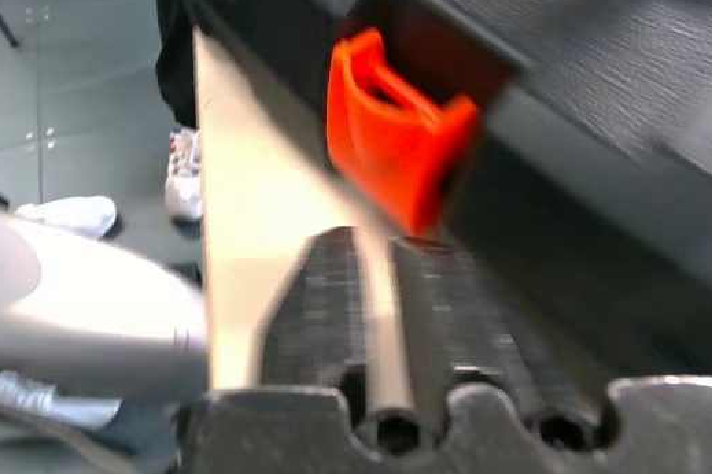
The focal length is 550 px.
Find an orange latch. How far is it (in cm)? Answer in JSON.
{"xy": [394, 143], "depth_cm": 10.7}
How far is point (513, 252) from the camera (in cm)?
10.4
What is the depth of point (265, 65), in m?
0.14
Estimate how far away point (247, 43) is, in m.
0.15
